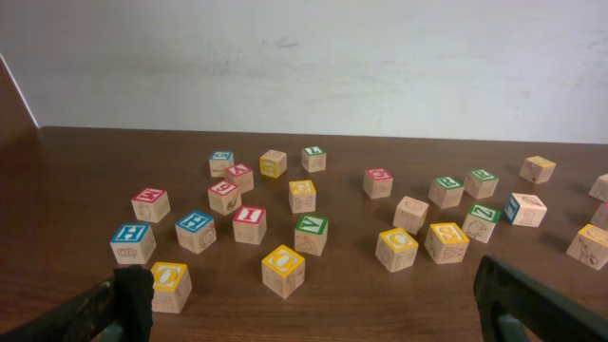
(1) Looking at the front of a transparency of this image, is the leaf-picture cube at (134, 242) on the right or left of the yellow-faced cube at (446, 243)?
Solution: left
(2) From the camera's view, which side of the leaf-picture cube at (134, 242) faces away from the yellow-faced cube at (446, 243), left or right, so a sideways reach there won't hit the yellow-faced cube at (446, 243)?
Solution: left
